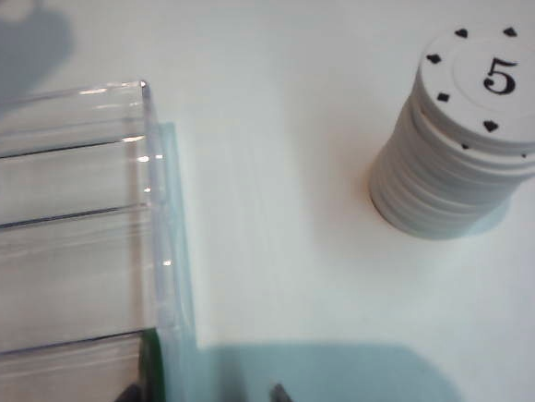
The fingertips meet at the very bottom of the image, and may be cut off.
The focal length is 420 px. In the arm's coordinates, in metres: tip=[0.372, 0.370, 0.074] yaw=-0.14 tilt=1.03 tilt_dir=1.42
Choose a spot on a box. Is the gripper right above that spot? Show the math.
Box: pixel (55, 231)
Where the gripper would land: (213, 396)
Offset right in the image ~ -0.058 m
Offset up in the image ~ 0.052 m
Image right, in the arm's axes = (cos(yaw), sin(yaw)) = (cos(-0.14), sin(-0.14)) = (0.990, -0.140)
Image up, in the arm's axes = (-sin(yaw), cos(yaw)) = (0.140, 0.990)
Move = offset right * image right + offset up * image up = -0.058 * (0.990, -0.140) + 0.052 * (0.140, 0.990) = (-0.050, 0.060) m
Target = tip + move = (0.372, 0.370) + (-0.050, 0.060) = (0.322, 0.430) m
Distance to move = sqrt((-0.050)**2 + 0.060**2) = 0.078 m
Lined up (within 0.02 m)? 0.078 >= 0.02, so no
